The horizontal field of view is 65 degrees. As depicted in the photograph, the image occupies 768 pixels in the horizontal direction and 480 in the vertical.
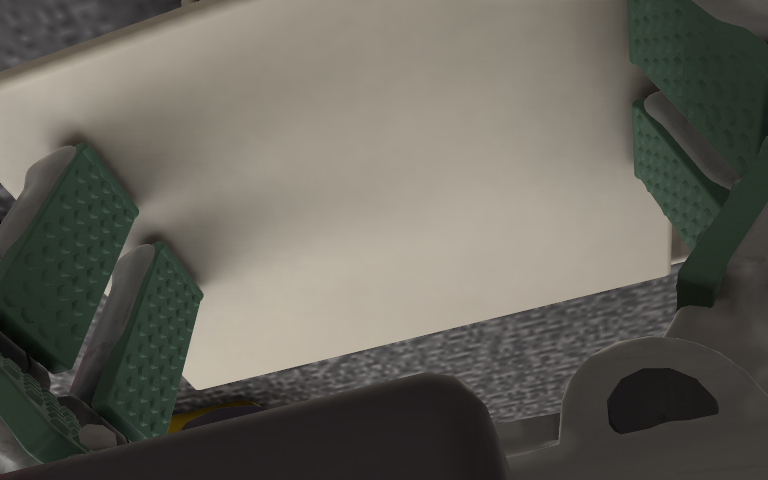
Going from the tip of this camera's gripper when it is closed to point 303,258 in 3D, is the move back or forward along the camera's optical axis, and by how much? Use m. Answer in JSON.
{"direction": "forward", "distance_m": 0.022}

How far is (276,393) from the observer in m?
0.297

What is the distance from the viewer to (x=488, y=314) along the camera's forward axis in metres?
0.177

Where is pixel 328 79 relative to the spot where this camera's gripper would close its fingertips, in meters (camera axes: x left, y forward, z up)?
(0.010, -0.011, 0.015)

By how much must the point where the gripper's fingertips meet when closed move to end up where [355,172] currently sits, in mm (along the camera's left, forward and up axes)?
(5, 5, -3)

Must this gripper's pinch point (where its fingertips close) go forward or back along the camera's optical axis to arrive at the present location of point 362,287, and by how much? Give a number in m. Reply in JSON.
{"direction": "forward", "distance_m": 0.031}

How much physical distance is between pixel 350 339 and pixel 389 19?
98mm

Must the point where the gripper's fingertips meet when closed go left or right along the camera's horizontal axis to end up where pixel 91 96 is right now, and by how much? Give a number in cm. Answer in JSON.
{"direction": "left", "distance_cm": 5.8}

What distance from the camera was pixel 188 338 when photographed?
0.147 m

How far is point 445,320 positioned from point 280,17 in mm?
99

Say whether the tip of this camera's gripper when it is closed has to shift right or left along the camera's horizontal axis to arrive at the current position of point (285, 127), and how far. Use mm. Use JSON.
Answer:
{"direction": "left", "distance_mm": 19}

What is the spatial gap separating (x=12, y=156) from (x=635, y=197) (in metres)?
0.145

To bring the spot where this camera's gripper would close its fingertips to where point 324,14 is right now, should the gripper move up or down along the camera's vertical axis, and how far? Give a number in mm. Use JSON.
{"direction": "up", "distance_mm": 25}

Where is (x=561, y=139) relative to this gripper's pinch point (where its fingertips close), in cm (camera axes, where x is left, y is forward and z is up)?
(-4.2, 0.2, 0.4)

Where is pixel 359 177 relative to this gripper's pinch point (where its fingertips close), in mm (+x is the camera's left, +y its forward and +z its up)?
(4, 6, -4)

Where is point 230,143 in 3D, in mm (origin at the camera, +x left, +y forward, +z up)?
(34, 132, 21)

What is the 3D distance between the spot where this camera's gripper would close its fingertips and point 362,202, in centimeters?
1.5

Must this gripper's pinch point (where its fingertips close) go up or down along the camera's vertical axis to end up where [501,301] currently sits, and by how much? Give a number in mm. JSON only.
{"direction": "down", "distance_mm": 36}

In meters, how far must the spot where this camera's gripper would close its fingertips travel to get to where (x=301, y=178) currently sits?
0.018

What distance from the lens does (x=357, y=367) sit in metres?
0.287
